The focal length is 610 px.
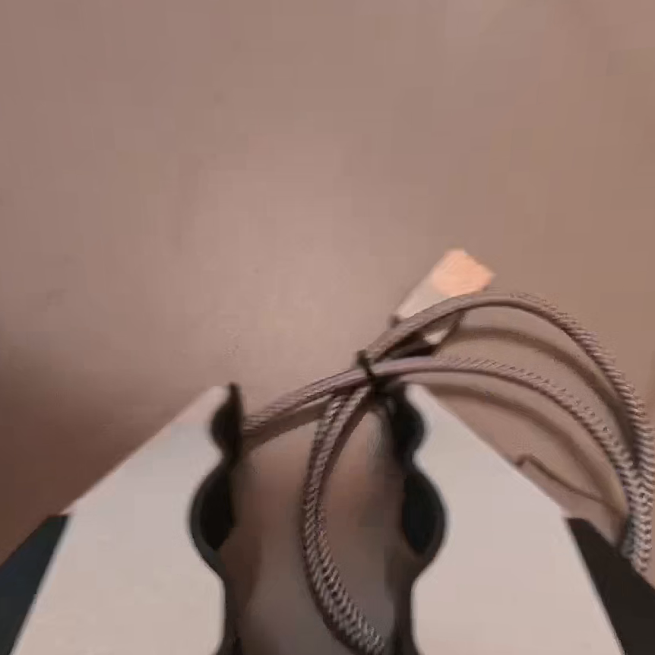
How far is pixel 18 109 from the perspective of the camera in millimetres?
179

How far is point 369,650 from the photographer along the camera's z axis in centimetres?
13.5

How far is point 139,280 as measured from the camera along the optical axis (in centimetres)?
16.4

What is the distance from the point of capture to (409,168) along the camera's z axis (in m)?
0.18

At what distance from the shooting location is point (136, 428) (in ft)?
0.50
